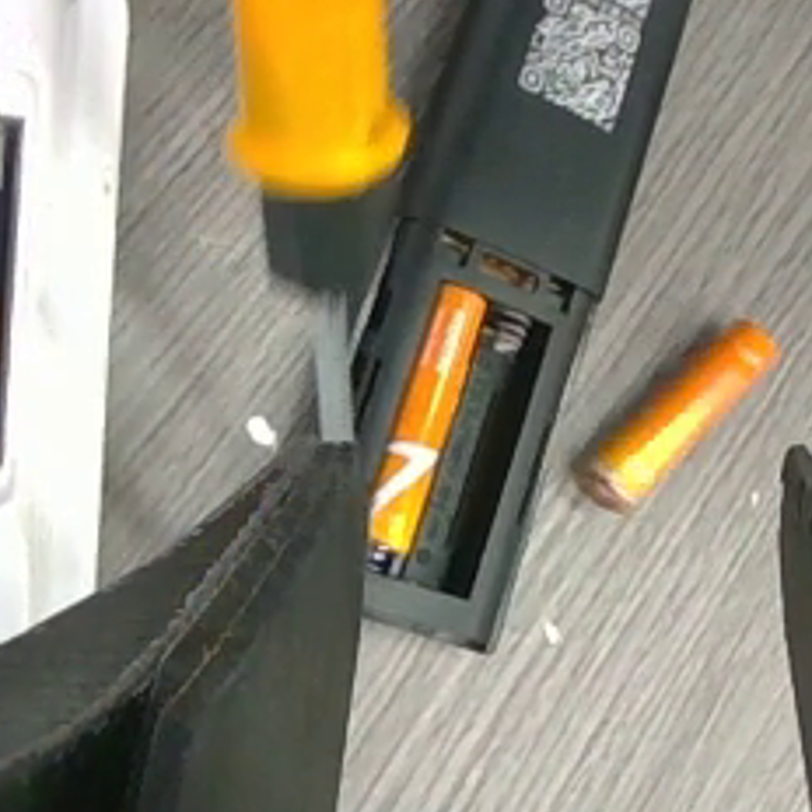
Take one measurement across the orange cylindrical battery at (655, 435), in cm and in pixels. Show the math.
Actual size: about 4.5 cm
Opposite edges: (593, 498), (761, 330)
Size in the image = sqrt((761 - 593)^2 + (498 - 330)^2) = 238 px
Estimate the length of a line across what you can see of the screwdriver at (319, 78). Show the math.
Actual size: about 1.5 cm
Opposite edges: (239, 84), (386, 74)
Size in the image = sqrt((386 - 239)^2 + (84 - 74)^2) = 147 px
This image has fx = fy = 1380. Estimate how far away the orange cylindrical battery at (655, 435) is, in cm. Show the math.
Depth = focal length * actual size / size in the image = 1380 * 4.5 / 238 = 26.1 cm
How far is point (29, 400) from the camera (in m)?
0.177
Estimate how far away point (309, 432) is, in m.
0.217
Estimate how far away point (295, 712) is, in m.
0.112
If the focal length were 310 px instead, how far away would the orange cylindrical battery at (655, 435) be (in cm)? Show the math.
Depth = focal length * actual size / size in the image = 310 * 4.5 / 238 = 5.9 cm
